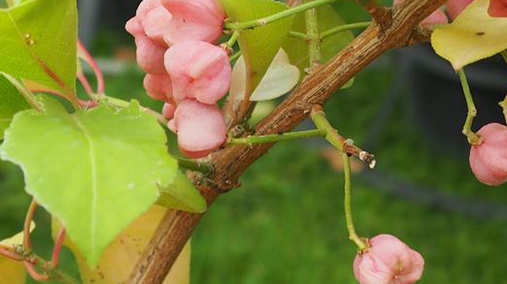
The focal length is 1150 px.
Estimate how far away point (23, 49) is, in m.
0.169
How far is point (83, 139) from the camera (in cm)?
15.7
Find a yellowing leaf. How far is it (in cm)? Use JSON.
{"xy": [478, 35], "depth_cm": 17.2}
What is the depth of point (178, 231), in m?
0.190
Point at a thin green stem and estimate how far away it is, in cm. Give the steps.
Pixel: (346, 171)
Edges: (321, 107), (361, 250)
Apparent size = √((361 - 321)² + (250 - 107)²) = 148 px
Physical size ≈ 2.3 cm
Depth = focal length · physical size / apparent size = 1150 · 2.3 / 148 = 17.9 cm
